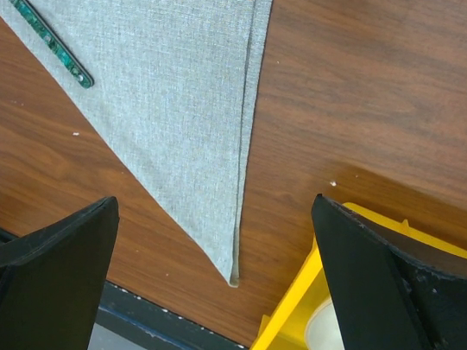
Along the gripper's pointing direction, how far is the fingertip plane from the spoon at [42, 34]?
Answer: about 0.21 m
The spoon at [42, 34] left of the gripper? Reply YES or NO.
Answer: YES
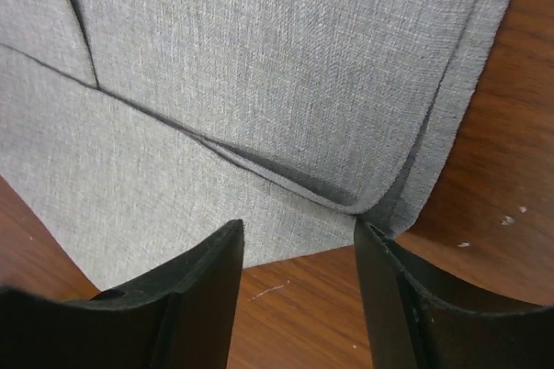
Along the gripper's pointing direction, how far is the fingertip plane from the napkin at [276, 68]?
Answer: about 0.05 m
